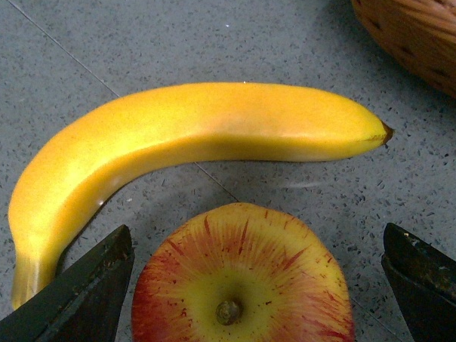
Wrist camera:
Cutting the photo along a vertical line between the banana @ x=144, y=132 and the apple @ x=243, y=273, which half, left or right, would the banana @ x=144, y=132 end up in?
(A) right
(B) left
(B)
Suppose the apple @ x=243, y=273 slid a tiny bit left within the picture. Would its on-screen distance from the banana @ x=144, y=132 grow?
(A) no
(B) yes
(A)
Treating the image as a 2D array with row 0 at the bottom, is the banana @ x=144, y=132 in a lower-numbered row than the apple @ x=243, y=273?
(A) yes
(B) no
(B)
